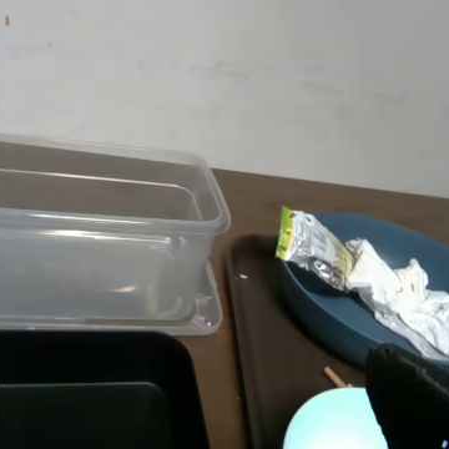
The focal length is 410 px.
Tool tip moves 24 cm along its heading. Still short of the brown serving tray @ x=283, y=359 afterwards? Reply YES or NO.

NO

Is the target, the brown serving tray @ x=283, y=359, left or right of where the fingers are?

right

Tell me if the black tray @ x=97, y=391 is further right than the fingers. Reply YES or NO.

NO

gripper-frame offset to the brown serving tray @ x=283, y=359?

right 8.3 cm, down 16.0 cm and forward 16.6 cm

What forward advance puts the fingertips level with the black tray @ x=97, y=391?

12.1 cm

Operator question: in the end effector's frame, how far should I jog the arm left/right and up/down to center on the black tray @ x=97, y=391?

left 5.2 cm and down 14.5 cm

